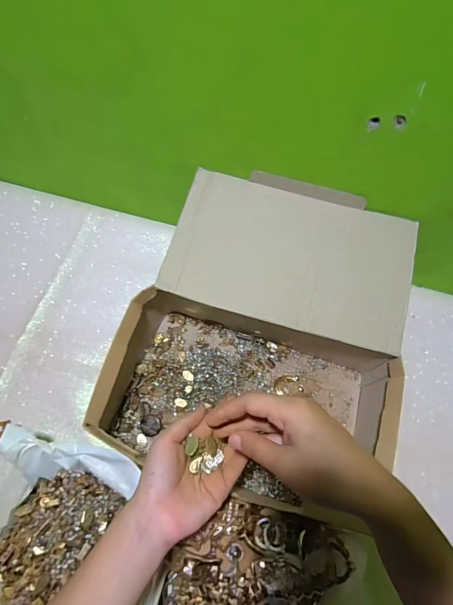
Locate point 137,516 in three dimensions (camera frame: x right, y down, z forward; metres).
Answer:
(-0.074, 0.176, 0.295)

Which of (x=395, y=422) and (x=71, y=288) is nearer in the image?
(x=395, y=422)

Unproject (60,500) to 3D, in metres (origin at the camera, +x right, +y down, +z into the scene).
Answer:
(-0.187, 0.222, 0.402)

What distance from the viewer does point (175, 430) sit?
1.114 feet

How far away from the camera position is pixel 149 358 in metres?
0.519

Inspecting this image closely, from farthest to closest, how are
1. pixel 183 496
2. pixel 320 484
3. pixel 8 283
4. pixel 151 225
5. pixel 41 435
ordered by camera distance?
pixel 151 225 > pixel 8 283 > pixel 41 435 > pixel 183 496 > pixel 320 484

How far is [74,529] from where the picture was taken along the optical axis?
386mm

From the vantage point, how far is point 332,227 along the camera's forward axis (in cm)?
49.0

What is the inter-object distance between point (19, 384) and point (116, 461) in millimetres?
204

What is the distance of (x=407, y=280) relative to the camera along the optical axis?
0.460 m

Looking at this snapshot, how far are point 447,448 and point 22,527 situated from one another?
537 millimetres

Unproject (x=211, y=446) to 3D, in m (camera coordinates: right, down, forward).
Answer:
(-0.014, 0.136, 0.338)

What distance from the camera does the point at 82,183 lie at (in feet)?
1.974

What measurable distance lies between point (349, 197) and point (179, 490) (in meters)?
0.409

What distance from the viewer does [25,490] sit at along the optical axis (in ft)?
1.309

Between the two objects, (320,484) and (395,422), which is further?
(395,422)

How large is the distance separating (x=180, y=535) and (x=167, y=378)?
0.229 metres

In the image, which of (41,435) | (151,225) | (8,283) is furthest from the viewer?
(151,225)

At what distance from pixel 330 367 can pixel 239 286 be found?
0.196m

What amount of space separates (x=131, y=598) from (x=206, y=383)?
0.259m

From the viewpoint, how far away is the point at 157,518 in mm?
295

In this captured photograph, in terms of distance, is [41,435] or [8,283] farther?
[8,283]

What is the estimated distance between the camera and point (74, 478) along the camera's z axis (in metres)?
0.415
